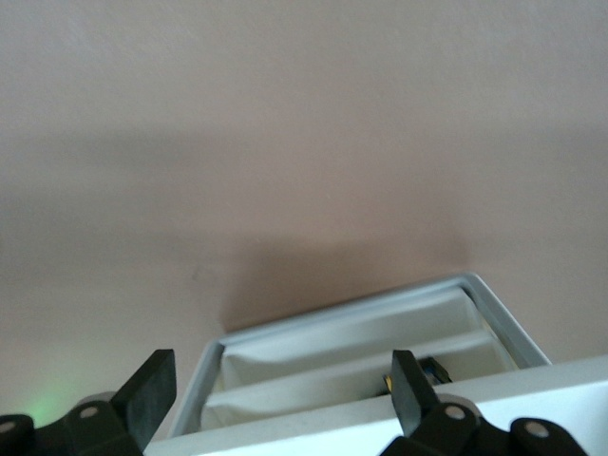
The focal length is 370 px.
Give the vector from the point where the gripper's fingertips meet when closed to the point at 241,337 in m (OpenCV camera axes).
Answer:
(-0.058, 0.049, 0.224)

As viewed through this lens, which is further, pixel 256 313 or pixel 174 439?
pixel 256 313

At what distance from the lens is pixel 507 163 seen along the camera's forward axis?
318 millimetres

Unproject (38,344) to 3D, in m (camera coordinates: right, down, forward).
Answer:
(-0.315, 0.132, 0.427)

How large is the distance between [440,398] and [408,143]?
0.781 feet

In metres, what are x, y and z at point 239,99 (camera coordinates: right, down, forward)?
(-0.056, -0.111, 0.308)

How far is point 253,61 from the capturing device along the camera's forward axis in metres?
0.296

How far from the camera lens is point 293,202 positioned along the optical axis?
34.2 centimetres

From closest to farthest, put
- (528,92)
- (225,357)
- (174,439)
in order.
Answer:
1. (174,439)
2. (528,92)
3. (225,357)

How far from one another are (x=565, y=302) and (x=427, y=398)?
33.8 cm

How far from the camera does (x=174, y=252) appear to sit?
0.369 metres

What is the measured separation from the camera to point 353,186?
0.333 metres

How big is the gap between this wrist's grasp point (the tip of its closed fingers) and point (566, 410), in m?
0.142

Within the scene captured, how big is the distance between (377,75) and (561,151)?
0.564ft

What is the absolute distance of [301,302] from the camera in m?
0.385

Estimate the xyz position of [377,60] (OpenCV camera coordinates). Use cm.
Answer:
(5.6, -13.6, 29.1)

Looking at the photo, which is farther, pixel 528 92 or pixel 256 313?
pixel 256 313

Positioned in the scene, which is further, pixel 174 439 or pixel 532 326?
pixel 532 326

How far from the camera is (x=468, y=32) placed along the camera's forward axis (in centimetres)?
28.0

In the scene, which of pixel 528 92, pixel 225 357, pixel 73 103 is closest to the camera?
pixel 528 92

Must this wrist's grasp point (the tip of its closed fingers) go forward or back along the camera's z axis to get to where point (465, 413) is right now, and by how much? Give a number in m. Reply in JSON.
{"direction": "back", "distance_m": 0.060}

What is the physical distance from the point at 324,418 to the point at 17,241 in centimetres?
36.8

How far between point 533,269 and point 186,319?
14.18 inches

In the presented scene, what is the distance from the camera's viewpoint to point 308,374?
1.023 ft

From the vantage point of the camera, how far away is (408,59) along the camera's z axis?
29.0 cm

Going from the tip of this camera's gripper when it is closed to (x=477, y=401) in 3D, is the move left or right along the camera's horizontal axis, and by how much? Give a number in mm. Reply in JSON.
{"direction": "right", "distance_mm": 94}

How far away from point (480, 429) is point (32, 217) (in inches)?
16.50
